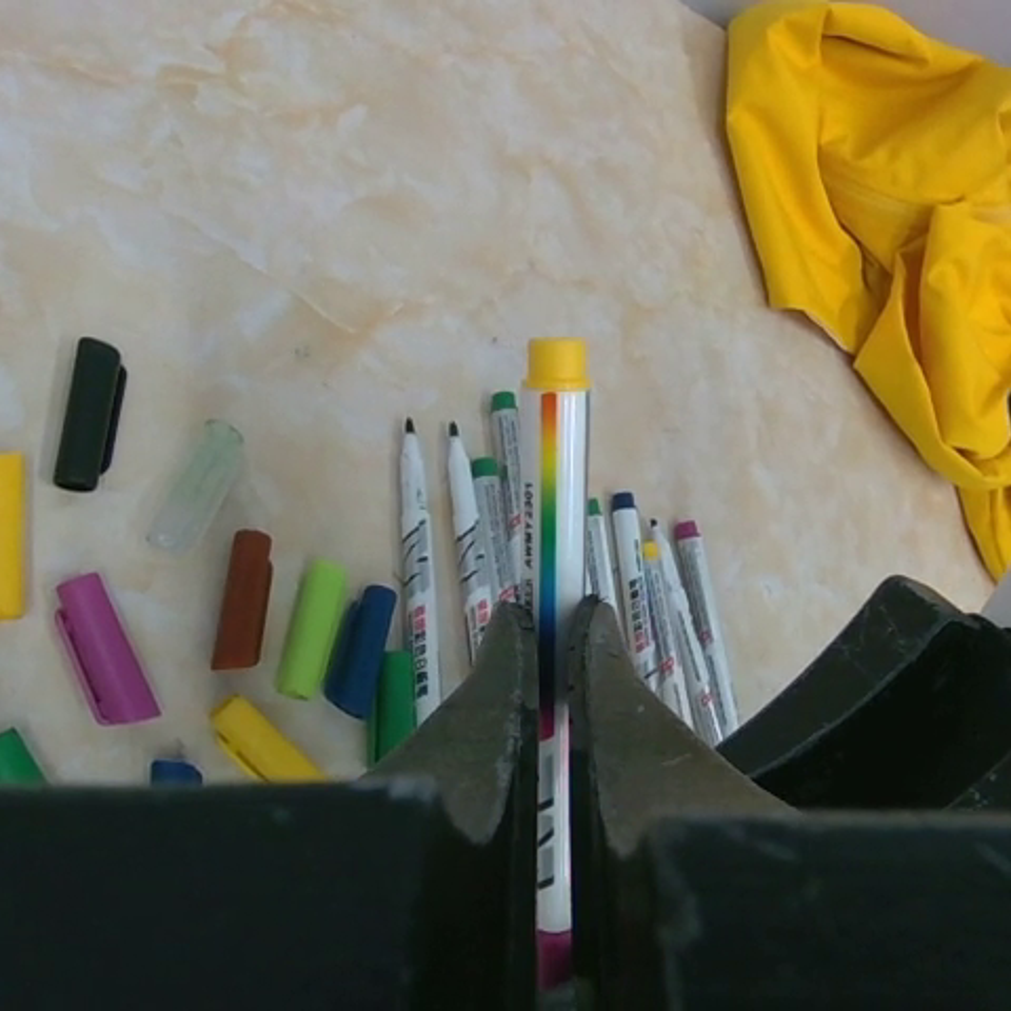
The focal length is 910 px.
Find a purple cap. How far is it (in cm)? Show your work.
Position in the image: (106, 664)
Opposite edges: (71, 580), (131, 722)
Apparent span = √((131 - 71)² + (722 - 580)²) = 154 px
True span ≈ 4.0 cm
Depth = focal length × true span / apparent span = 910 × 4.0 / 154 = 23.6 cm
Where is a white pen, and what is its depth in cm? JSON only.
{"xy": [415, 521], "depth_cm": 31.2}
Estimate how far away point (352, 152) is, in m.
0.339
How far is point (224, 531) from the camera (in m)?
0.272
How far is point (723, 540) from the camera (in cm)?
43.7
